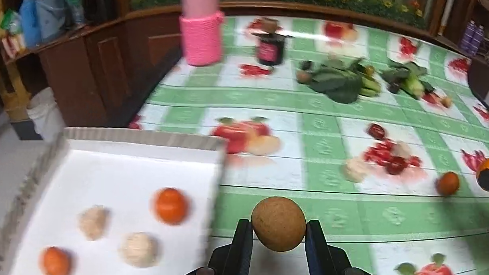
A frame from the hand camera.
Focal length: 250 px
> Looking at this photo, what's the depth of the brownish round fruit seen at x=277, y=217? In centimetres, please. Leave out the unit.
11.3
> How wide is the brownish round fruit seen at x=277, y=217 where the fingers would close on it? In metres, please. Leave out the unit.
0.025
